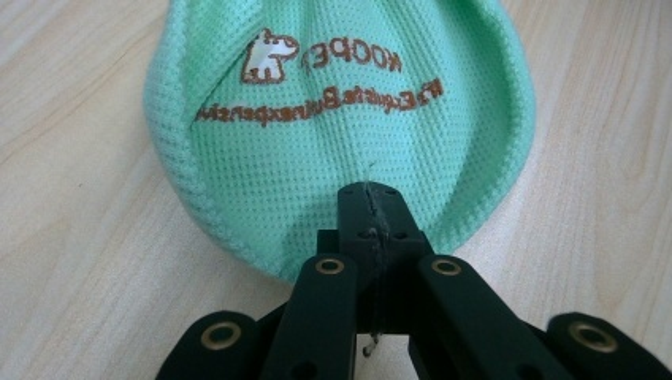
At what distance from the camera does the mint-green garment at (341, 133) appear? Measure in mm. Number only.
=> 99
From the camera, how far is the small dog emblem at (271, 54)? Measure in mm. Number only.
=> 108
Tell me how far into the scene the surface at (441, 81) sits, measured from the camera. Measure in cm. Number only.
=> 11.2
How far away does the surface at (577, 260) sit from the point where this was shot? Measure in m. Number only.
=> 0.119
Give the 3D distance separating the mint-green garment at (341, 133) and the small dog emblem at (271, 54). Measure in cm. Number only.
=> 3.6
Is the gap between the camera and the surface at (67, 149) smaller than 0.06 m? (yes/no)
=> No.
